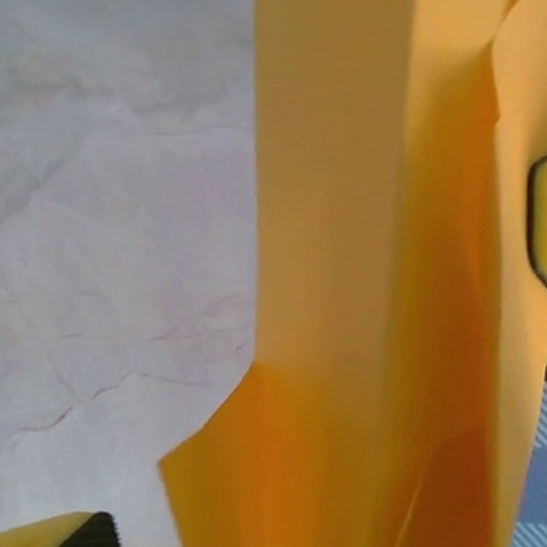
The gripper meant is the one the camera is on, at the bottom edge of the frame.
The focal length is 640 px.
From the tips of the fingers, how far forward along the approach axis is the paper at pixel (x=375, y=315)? ~14 millimetres
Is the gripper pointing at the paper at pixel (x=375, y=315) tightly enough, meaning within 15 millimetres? no
